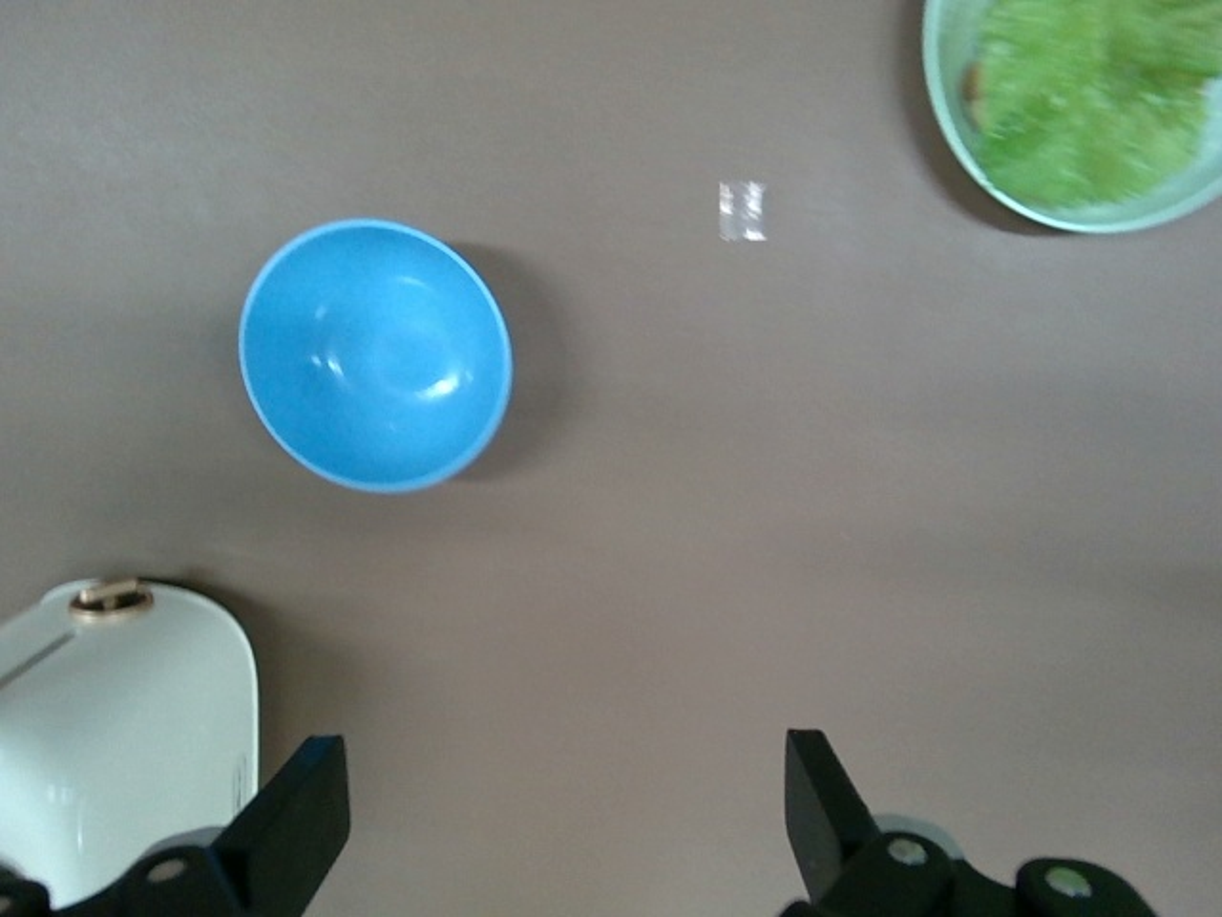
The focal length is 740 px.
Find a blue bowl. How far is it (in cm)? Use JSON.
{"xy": [375, 354], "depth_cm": 41.2}
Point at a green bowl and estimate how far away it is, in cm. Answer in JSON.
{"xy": [948, 29], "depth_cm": 36.4}
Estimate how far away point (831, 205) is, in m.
0.403
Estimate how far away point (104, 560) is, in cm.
45.4
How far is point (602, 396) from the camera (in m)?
0.430
